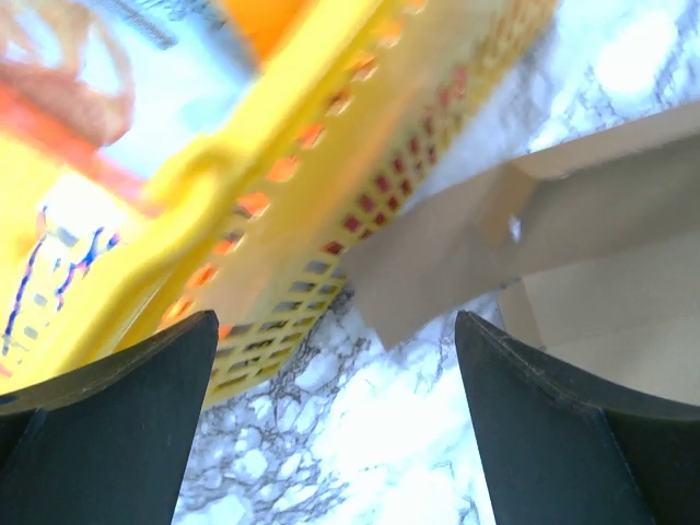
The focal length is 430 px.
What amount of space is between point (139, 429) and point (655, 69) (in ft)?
1.259

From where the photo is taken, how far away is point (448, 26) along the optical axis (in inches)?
7.39

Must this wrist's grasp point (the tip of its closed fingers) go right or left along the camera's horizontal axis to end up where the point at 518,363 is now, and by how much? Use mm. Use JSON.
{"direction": "right", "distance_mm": 43}

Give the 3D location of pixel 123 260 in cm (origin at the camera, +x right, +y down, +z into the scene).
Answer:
(-5.7, -0.2, 10.6)

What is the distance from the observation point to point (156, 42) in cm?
19.9

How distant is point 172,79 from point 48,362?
143mm

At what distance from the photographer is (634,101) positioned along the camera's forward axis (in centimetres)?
30.6

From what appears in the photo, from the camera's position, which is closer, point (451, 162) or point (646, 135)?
point (646, 135)

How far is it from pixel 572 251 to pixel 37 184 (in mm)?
297

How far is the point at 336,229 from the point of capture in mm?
238

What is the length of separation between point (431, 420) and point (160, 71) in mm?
274

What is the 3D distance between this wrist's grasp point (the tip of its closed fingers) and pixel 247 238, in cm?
4.7

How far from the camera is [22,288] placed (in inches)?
6.56

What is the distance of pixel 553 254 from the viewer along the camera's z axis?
28.9 cm

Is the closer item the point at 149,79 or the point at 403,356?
the point at 149,79

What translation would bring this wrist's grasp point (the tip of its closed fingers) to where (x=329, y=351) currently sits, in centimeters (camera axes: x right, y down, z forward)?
(-1.2, 4.8, 19.1)

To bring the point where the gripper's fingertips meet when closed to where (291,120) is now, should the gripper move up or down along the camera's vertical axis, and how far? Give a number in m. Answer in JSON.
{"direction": "up", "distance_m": 0.059}

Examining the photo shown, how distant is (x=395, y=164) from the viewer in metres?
0.251

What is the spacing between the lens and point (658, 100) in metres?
0.301

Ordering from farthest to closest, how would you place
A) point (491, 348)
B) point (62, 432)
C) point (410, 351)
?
point (410, 351), point (491, 348), point (62, 432)

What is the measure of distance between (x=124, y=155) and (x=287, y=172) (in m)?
0.095

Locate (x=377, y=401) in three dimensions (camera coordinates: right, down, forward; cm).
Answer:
(1.9, 10.1, 32.3)

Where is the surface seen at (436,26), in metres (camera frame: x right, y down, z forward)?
(0.035, -0.101, 0.177)

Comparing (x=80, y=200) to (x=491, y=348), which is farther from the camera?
(x=80, y=200)

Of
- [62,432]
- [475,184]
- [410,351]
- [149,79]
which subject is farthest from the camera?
[410,351]

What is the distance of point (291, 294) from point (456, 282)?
103 millimetres

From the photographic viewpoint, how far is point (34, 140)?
17.2 centimetres
